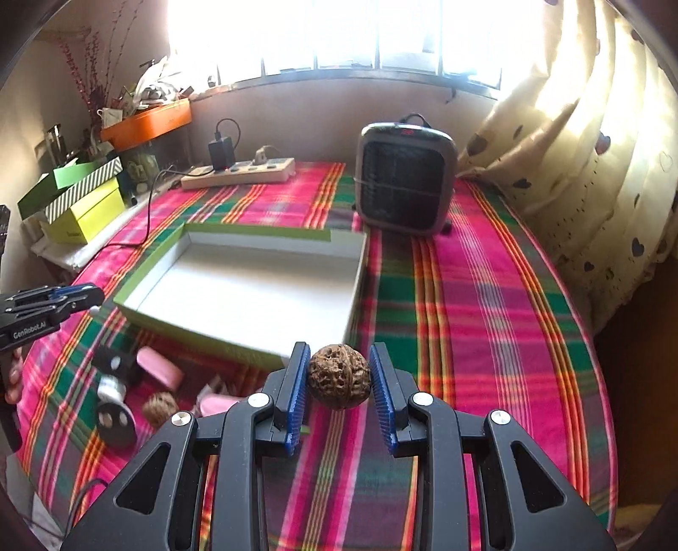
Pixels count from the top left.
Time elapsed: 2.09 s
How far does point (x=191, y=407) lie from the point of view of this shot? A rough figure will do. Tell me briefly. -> 167 millimeters from the camera.
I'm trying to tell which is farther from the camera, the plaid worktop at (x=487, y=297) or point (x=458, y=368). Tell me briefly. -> That's the plaid worktop at (x=487, y=297).
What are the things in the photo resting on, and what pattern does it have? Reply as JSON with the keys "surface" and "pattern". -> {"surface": "table covered with a cloth", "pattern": "plaid"}
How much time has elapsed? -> 2.09 s
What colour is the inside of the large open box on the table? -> White
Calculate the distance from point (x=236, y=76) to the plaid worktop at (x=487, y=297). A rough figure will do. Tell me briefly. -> Just about 744 millimeters.
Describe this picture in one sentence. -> A black gripper holds a brown, wrinkled walnut-like object above a table with a shallow open box, a small heater-like appliance and a few small items, in a room with a bright window and a patterned curtain.
